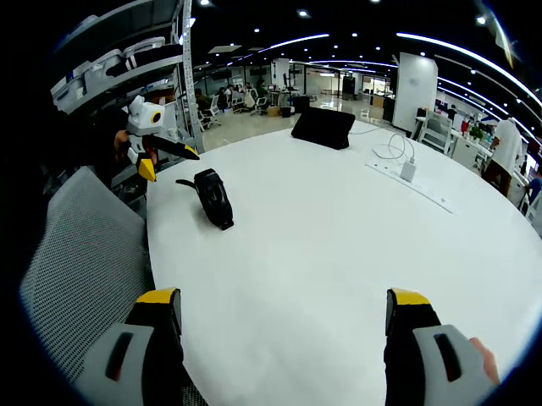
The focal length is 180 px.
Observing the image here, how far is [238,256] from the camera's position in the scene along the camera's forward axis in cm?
26.0

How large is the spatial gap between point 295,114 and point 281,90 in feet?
3.11

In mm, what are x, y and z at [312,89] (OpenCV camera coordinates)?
(1152, -3952, 4969)

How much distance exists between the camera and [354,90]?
474.3 cm

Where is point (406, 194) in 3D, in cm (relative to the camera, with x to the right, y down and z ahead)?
(30.9, -3.1, 35.5)

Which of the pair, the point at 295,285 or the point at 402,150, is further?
the point at 402,150

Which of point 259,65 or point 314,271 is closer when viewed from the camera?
point 314,271

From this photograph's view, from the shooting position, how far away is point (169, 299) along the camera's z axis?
0.265 feet

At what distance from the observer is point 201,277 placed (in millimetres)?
232

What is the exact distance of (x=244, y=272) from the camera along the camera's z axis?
23.8cm

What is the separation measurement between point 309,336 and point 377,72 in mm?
6853

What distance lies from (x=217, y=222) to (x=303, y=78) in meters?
6.33

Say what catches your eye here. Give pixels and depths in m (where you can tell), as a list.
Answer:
- grey mesh chair (85, 255)
- tape measure (213, 197): 0.286 m

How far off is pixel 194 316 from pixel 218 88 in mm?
6286

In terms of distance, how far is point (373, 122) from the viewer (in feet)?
14.03

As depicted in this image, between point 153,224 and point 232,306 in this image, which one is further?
point 153,224

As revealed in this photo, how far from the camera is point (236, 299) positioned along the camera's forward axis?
0.20 m

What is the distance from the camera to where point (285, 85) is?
15.607 feet
